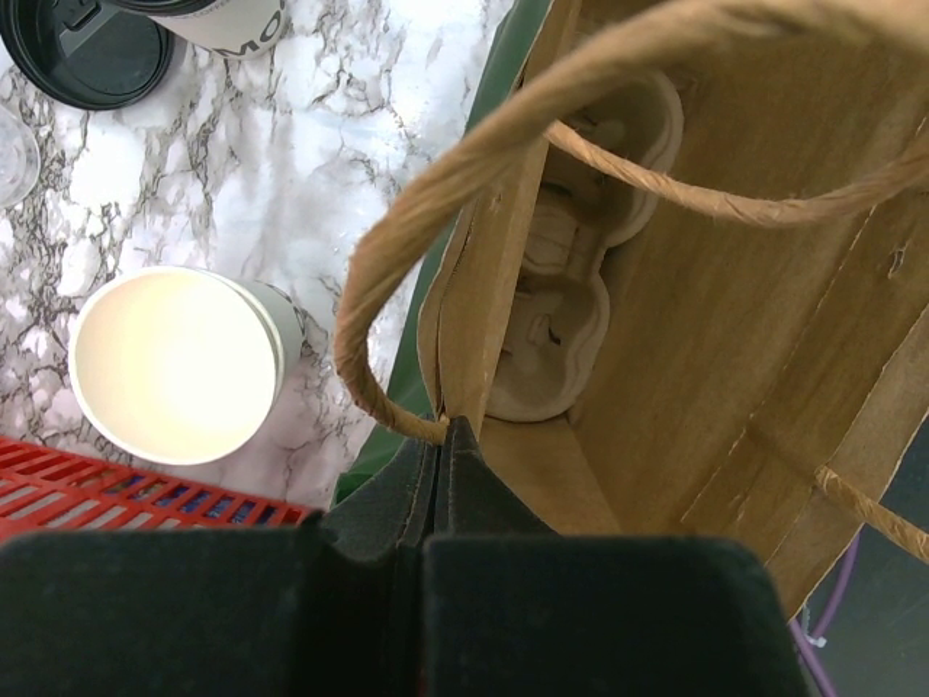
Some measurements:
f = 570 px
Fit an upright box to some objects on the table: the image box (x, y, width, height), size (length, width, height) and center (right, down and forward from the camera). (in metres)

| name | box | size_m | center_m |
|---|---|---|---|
| white paper cup | [68, 267, 235, 198] | [0.087, 0.086, 0.125] | [-0.129, -0.001, 0.309] |

